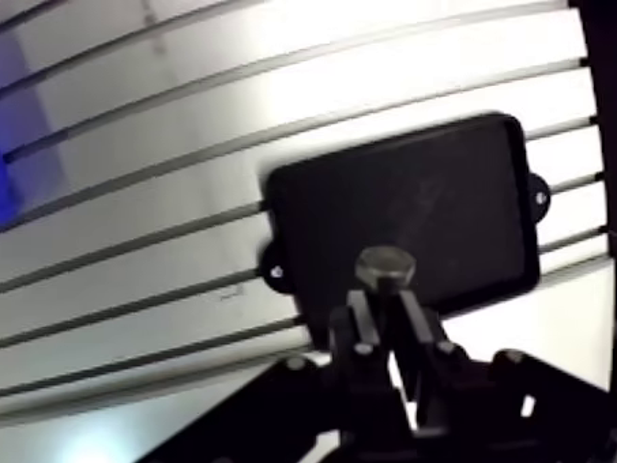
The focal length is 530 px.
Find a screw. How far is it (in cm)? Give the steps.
Pixel: (386, 263)
Endpoints: (356, 270), (414, 270)
Span in the image = 414 - 356 = 58 px
Actual span: about 1.9 cm
Distance from the camera = focal length * actual span / span in the image = 530 * 1.9 / 58 = 17.4 cm
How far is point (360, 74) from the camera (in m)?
0.359
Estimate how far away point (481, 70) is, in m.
0.359
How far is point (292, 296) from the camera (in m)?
0.414
